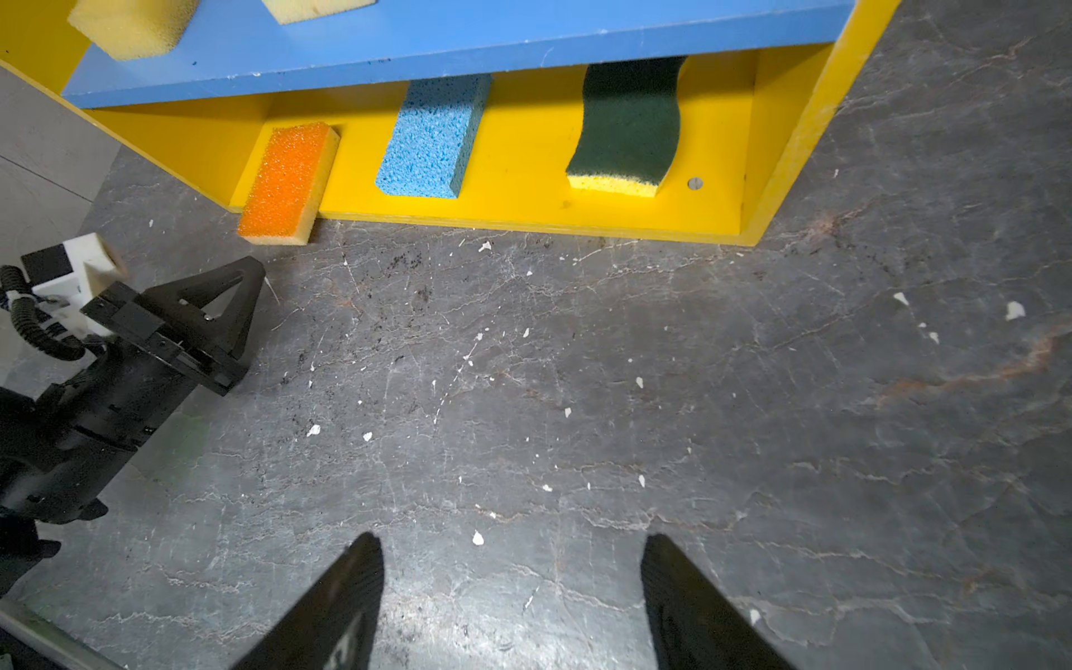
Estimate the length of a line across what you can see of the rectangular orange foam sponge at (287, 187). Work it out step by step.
Physical size ≈ 12.0 cm
Opposite edges: (269, 244), (309, 124)
Size in the image = sqrt((309 - 269)^2 + (244 - 124)^2) = 126 px
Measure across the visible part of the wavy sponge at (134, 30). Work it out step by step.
Physical size ≈ 6.8 cm
Opposite edges: (79, 30), (184, 30)
Size in the image = 184 - 79 = 105 px
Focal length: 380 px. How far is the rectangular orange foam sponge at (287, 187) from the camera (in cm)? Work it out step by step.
Distance = focal length * physical size / size in the image = 380 * 12.0 / 126 = 36.2 cm
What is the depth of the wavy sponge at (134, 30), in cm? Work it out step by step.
Distance = focal length * physical size / size in the image = 380 * 6.8 / 105 = 24.6 cm
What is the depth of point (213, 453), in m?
0.331
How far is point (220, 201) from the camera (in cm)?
39.8
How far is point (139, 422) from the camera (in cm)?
26.6
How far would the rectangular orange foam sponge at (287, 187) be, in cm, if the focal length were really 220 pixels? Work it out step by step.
Distance = focal length * physical size / size in the image = 220 * 12.0 / 126 = 21.0 cm
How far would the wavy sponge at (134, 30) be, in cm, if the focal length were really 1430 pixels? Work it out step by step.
Distance = focal length * physical size / size in the image = 1430 * 6.8 / 105 = 92.6 cm
